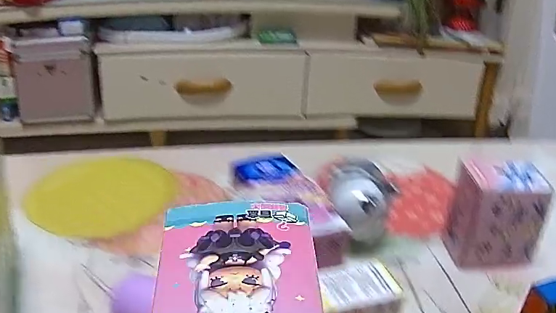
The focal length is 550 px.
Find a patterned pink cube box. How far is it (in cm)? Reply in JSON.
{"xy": [495, 219], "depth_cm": 34.0}
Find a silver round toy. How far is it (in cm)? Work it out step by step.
Pixel: (362, 193)
Endpoints: (343, 161), (386, 232)
Apparent span = sqrt((386 - 343)^2 + (232 - 161)^2) = 83 px
True span: about 5.7 cm
Depth = focal length * true span / apparent span = 550 * 5.7 / 83 = 37.8 cm
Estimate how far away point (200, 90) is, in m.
1.239
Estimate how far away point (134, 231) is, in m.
0.388
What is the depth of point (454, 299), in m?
0.331
